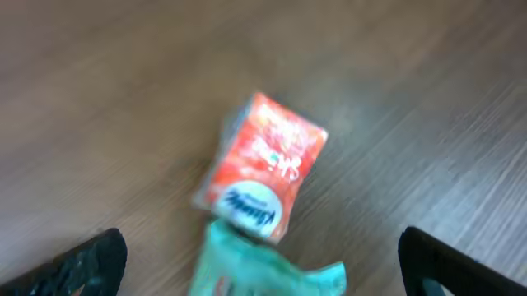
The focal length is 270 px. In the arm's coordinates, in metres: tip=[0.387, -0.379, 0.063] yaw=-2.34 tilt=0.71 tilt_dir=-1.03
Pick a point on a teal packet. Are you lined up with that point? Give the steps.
Teal packet: at (263, 267)
Going straight down, the gripper lands at: (241, 231)
Gap right in the image ~ 0.010 m
Gap up in the image ~ -0.018 m
Image right, in the arm's axes = (cos(yaw), sin(yaw)) = (cos(-2.34), sin(-2.34)) = (-0.696, -0.718)
Image up, in the arm's axes = (-sin(yaw), cos(yaw)) = (0.718, -0.696)
Move = gap right * image right + gap up * image up = 0.010 * (-0.696, -0.718) + (-0.018) * (0.718, -0.696) = (-0.020, 0.005) m
Goal = tip + move = (0.387, -0.379) + (-0.020, 0.005) = (0.367, -0.374) m
Length of the move = sqrt((-0.020)**2 + 0.005**2) = 0.021 m
Lined up (within 0.02 m)? 0.021 >= 0.02, so no
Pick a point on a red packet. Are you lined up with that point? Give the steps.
Red packet: at (263, 168)
Going straight down, the gripper lands at: (241, 231)
Gap right in the image ~ 0.010 m
Gap up in the image ~ 0.033 m
Image right, in the arm's axes = (cos(yaw), sin(yaw)) = (cos(-2.34), sin(-2.34)) = (-0.696, -0.718)
Image up, in the arm's axes = (-sin(yaw), cos(yaw)) = (0.718, -0.696)
Move = gap right * image right + gap up * image up = 0.010 * (-0.696, -0.718) + 0.033 * (0.718, -0.696) = (0.017, -0.030) m
Goal = tip + move = (0.387, -0.379) + (0.017, -0.030) = (0.404, -0.409) m
Length of the move = sqrt(0.017**2 + (-0.030)**2) = 0.034 m
Lined up (within 0.02 m)? 0.034 >= 0.02, so no
